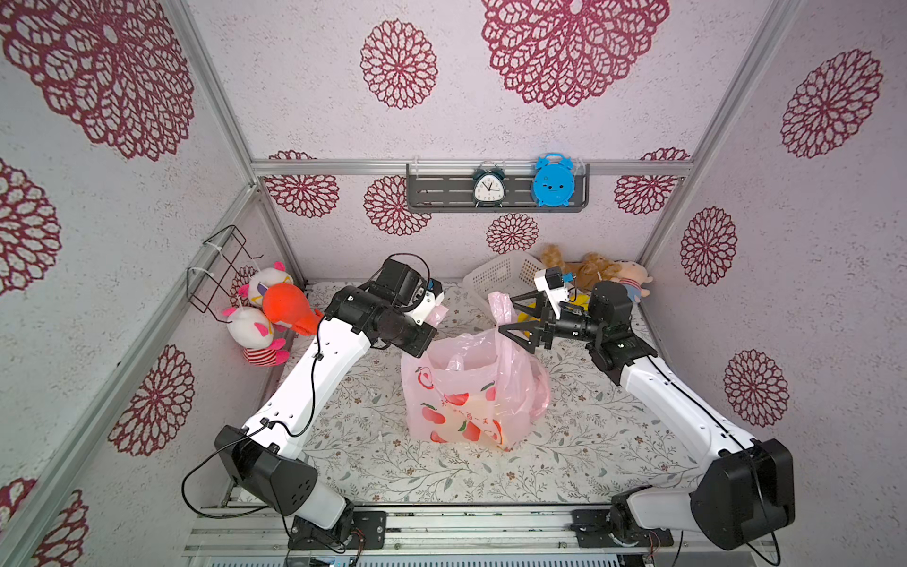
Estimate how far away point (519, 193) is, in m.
0.960
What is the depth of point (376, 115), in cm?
86.1
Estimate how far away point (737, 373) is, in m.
0.844
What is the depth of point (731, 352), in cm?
85.9
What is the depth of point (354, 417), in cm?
92.1
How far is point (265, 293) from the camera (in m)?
0.886
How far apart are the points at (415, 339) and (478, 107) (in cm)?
59.6
